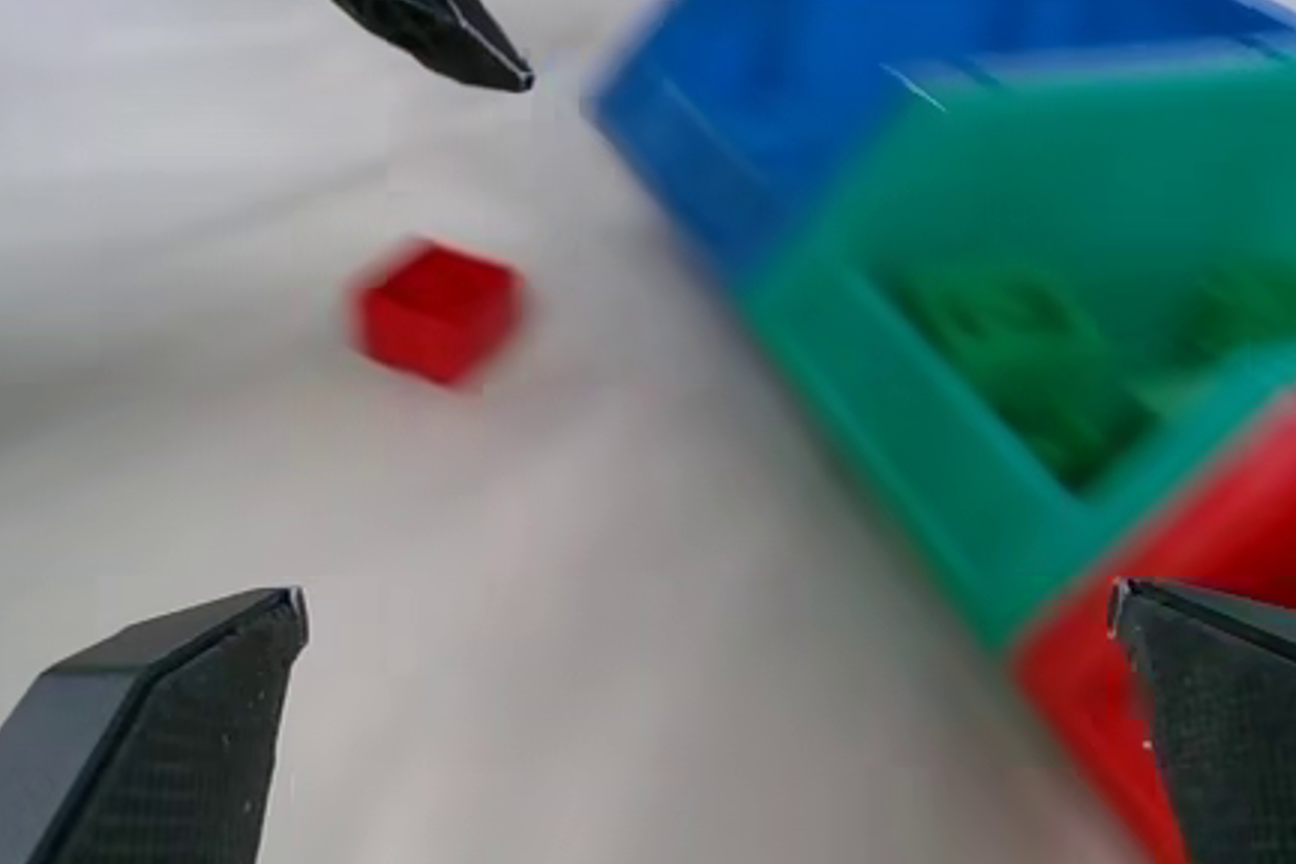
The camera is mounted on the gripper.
width of the red block at (439, 316) (centimetres)?
Answer: 4.0 centimeters
What distance separates the red block at (439, 316) from the camera (centimetres)?
Answer: 30.2 centimeters
